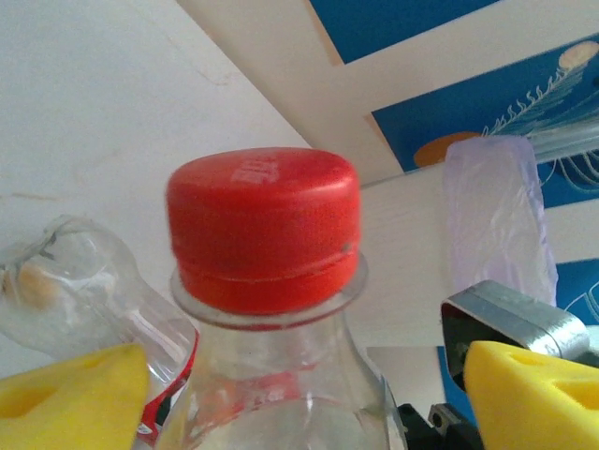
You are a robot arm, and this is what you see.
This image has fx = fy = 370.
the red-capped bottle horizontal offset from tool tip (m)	left 0.008
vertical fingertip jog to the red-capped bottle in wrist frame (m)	up 0.043
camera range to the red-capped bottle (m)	0.068
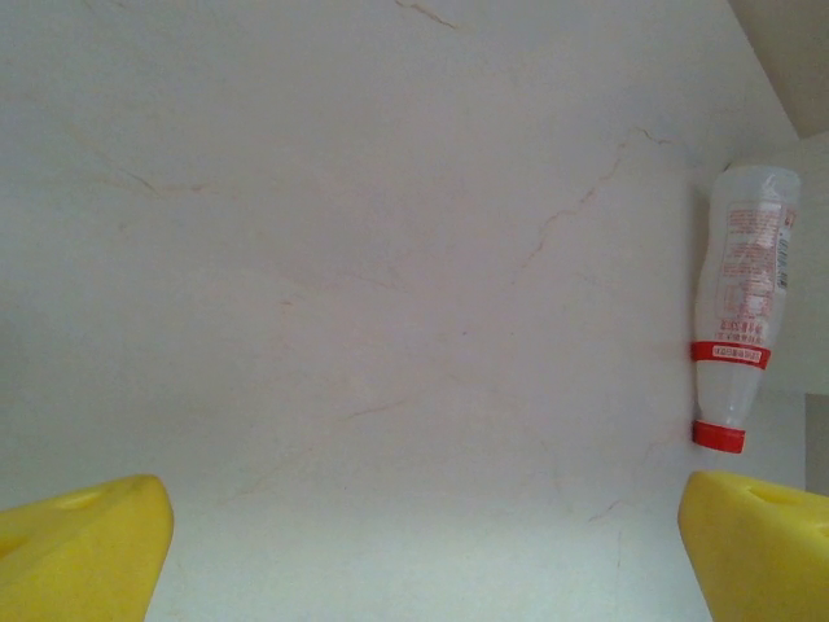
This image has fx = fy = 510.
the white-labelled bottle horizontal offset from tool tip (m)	right 0.221
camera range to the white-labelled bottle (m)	0.344
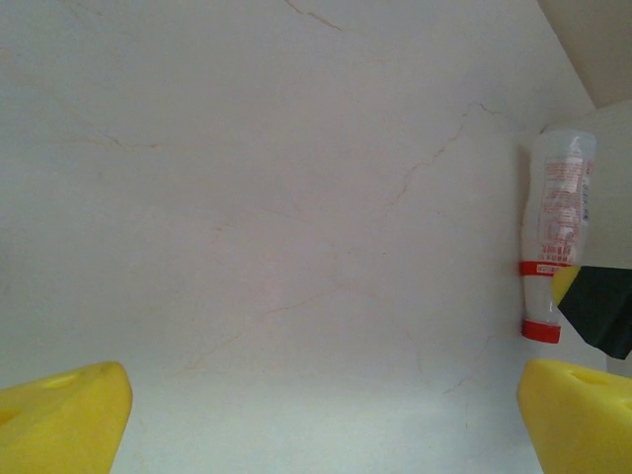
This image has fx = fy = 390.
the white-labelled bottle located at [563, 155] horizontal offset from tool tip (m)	right 0.230
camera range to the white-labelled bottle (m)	0.363
